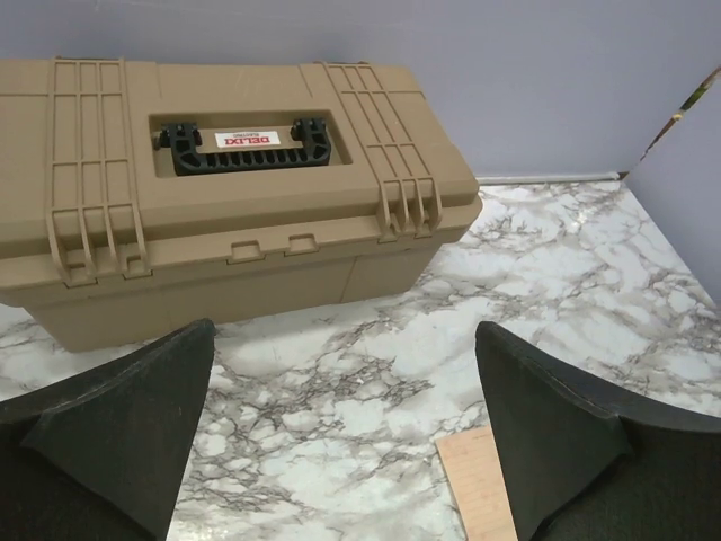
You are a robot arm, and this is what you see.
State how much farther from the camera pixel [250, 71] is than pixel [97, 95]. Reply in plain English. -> Looks like 0.070 m.
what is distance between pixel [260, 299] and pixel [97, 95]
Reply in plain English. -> Best guess: 0.245 m.
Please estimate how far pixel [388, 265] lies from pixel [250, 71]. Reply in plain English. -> I get 0.252 m.
